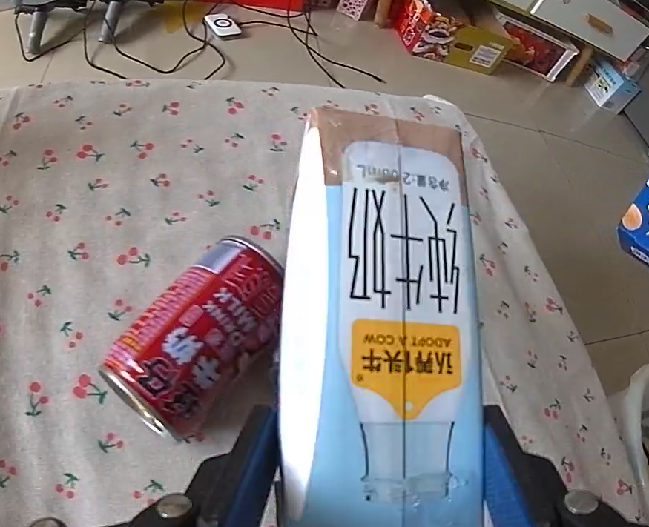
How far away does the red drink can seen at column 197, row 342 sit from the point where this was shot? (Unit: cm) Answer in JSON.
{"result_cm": 17.2}
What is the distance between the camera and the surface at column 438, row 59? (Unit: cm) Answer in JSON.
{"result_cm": 109.0}
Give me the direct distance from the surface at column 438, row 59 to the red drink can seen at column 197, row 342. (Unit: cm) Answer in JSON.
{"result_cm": 113.3}
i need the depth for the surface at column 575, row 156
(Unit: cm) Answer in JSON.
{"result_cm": 109.1}
